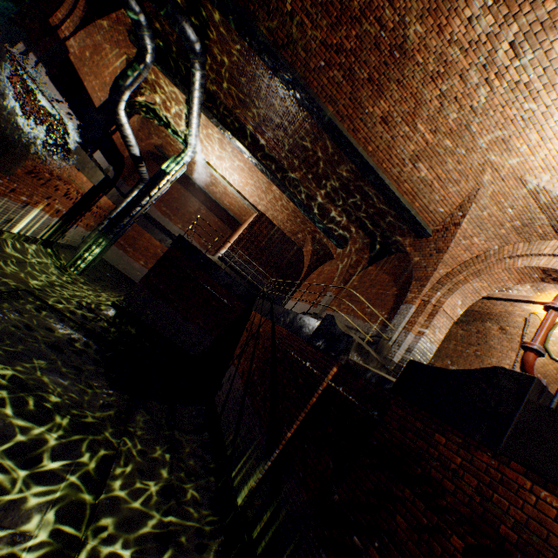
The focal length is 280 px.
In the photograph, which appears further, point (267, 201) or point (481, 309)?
point (267, 201)

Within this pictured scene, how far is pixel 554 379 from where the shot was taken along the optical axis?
1015 cm

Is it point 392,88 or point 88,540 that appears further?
point 392,88

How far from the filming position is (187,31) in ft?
26.9

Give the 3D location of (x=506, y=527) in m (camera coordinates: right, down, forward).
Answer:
(2.19, 2.38, 2.68)

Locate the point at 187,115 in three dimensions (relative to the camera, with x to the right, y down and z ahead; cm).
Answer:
(-456, -811, 1384)

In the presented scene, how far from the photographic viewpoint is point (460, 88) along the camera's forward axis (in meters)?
5.43

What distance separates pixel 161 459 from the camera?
21.2ft

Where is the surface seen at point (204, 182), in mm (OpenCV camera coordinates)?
(-5419, -7003, 20281)

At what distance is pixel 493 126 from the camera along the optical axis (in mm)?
5598

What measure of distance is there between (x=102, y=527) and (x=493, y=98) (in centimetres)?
988

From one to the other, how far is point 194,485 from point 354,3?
10.4m

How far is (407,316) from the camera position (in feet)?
28.2

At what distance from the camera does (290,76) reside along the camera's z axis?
7199 millimetres

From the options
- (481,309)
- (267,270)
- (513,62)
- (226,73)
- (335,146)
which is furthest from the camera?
(267,270)

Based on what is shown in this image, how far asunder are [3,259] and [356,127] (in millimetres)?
12401

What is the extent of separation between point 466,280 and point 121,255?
22280mm

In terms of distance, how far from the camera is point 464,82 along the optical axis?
531 cm

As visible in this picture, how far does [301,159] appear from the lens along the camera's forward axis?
10.7 metres

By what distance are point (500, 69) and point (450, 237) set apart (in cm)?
434

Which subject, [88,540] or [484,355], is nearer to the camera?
[88,540]

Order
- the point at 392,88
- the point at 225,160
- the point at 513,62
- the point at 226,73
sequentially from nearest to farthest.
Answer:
1. the point at 513,62
2. the point at 392,88
3. the point at 226,73
4. the point at 225,160

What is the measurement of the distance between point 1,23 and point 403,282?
52.8ft
